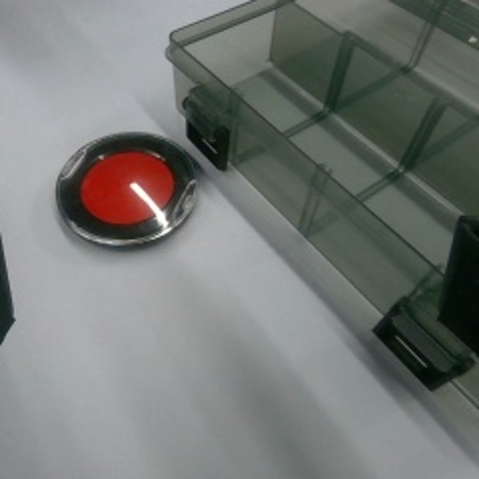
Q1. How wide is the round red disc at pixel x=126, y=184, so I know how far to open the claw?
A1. ~4.0 centimetres.

